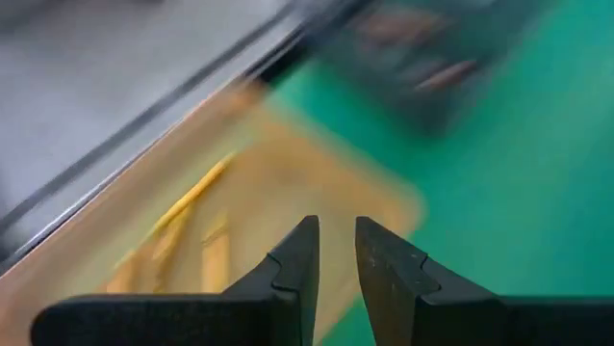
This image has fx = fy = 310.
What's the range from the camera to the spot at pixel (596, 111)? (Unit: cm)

Approximately 27.2 cm

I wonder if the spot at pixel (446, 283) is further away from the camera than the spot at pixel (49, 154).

Nope

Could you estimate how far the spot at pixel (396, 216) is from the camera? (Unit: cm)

Approximately 25.6 cm

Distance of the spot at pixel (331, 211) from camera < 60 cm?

Yep

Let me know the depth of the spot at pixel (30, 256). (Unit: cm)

Approximately 22.3 cm

